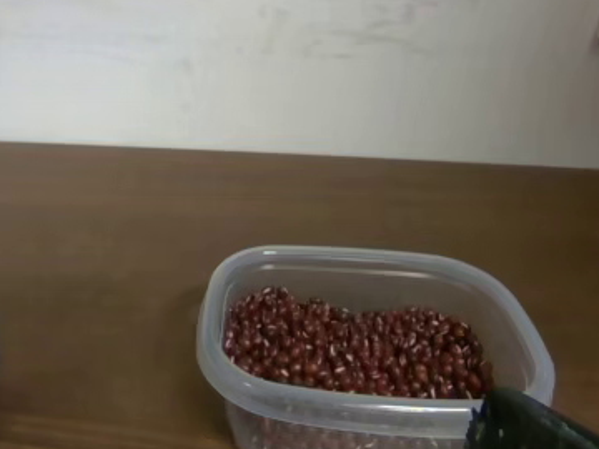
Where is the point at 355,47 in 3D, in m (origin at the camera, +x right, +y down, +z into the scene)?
(0.056, -0.184, 0.570)

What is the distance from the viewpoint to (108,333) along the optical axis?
0.347 metres

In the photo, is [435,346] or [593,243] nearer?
[435,346]

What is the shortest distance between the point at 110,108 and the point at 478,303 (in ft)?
1.476

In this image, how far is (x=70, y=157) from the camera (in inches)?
22.57

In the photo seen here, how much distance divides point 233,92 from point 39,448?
41.8cm

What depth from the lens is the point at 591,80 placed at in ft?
1.970

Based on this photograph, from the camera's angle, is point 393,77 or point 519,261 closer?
point 519,261

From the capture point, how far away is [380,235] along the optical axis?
489mm

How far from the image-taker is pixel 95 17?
0.537m

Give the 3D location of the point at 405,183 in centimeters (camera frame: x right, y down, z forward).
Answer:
(10.6, -4.3, 58.0)

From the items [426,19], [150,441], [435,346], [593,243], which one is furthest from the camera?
[426,19]

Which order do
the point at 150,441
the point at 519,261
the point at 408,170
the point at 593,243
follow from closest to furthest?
the point at 150,441, the point at 519,261, the point at 593,243, the point at 408,170

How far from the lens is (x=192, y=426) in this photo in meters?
0.292

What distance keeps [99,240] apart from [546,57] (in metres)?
0.480

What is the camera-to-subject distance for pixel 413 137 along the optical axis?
24.59 inches

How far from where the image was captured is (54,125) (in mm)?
593

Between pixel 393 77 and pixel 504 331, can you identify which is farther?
pixel 393 77

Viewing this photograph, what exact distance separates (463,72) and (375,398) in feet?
1.472

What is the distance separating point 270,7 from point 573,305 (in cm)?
37.9

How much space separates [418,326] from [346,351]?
0.051 meters

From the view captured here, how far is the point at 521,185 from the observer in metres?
0.598

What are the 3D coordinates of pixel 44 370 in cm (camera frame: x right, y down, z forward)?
(-15.6, 8.9, 31.3)
